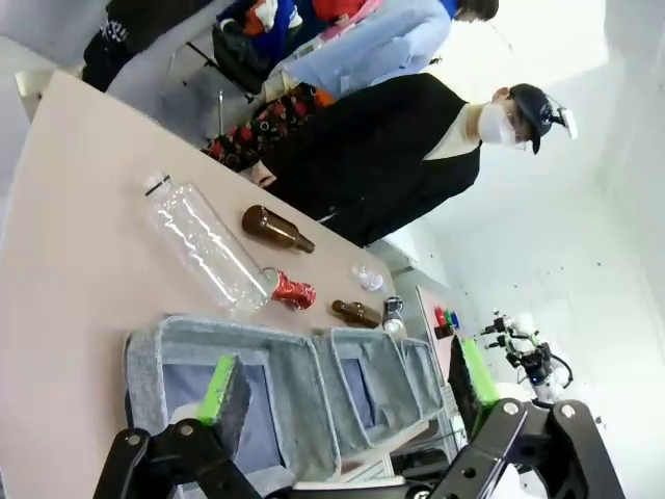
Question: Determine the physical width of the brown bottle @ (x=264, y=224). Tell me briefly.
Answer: Approximately 1.9 inches.

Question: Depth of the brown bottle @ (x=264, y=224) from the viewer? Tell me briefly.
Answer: Roughly 25.6 inches.

